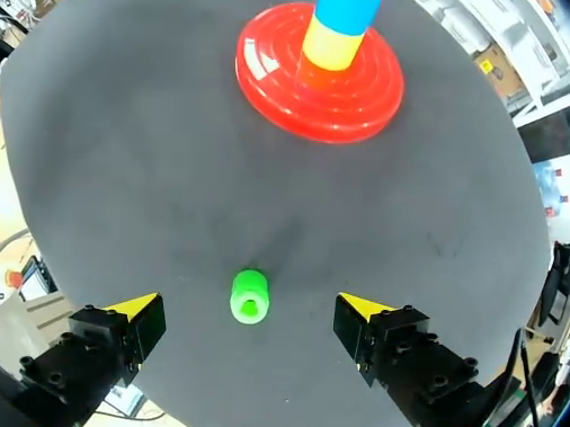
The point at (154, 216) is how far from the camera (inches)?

7.1 inches.

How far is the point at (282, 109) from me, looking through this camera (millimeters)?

176 millimeters.

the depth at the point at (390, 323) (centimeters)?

6.8 centimeters.

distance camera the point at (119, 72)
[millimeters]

181 millimeters.

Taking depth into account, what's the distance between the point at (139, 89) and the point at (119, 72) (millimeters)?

45 millimeters.

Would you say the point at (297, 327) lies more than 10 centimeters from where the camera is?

Yes.

